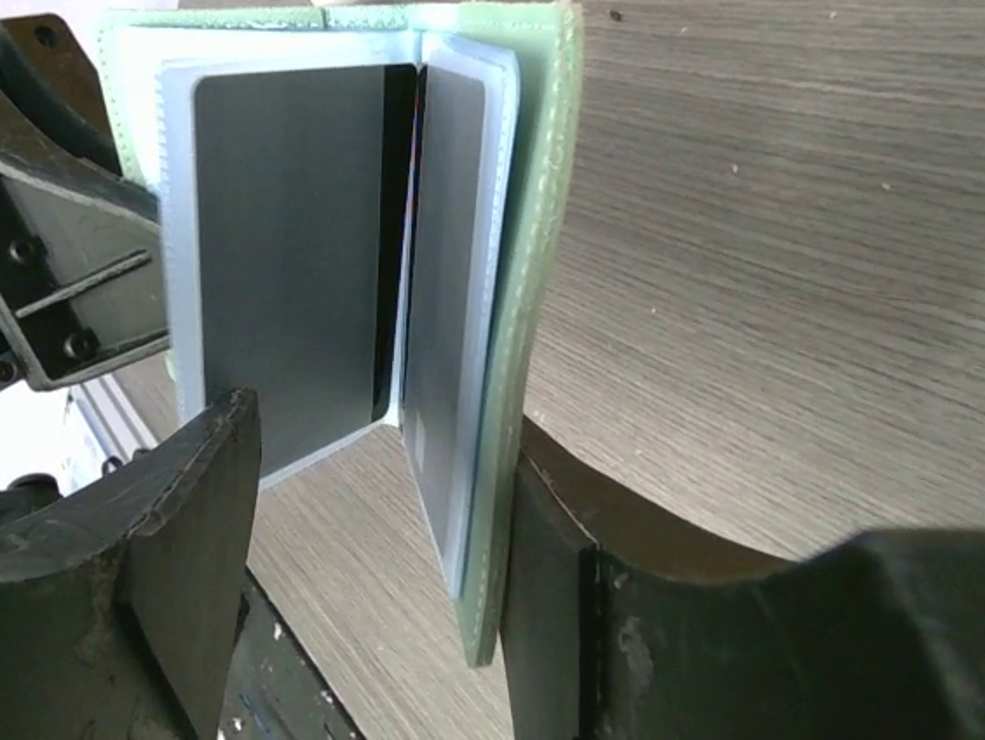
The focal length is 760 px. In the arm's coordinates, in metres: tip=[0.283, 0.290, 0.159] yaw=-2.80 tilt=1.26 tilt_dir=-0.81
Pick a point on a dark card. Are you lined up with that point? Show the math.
Dark card: pixel (293, 252)
Spot straight below the gripper: (734, 426)
Offset right in the image ≈ 0.000 m
Offset up in the image ≈ 0.029 m
Image right, in the arm's axes = (cos(yaw), sin(yaw)) = (cos(-2.80), sin(-2.80)) = (-0.942, -0.335)
Image up, in the arm's axes = (-sin(yaw), cos(yaw)) = (0.335, -0.942)
Move = offset right · image right + offset up · image up = 0.000 · (-0.942, -0.335) + 0.029 · (0.335, -0.942) = (0.010, -0.027) m
Target = tip + move = (0.283, 0.290) + (0.010, -0.027) = (0.293, 0.263) m
Length of the move = √(0.010² + (-0.027)²) = 0.029 m
Lined up (within 0.02 m)? 0.029 ≥ 0.02, so no
